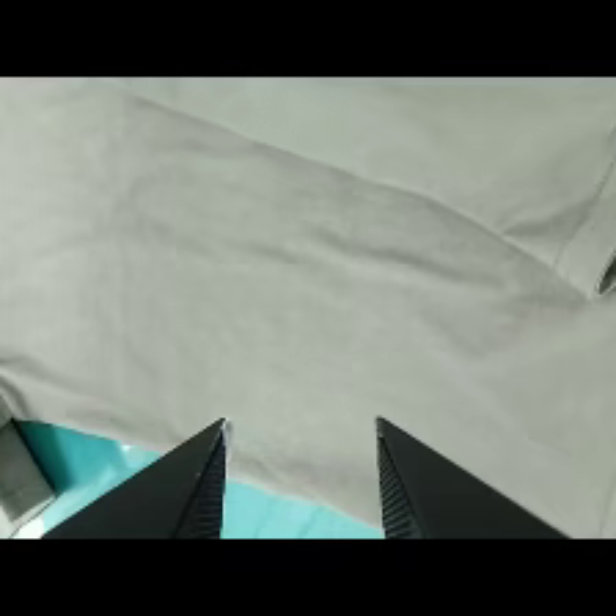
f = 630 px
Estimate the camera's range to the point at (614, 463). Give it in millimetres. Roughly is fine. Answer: about 318 mm
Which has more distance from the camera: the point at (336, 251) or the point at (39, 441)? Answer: the point at (39, 441)
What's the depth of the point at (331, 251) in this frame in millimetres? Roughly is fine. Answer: about 361 mm
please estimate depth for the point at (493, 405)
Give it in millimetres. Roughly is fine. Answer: about 339 mm
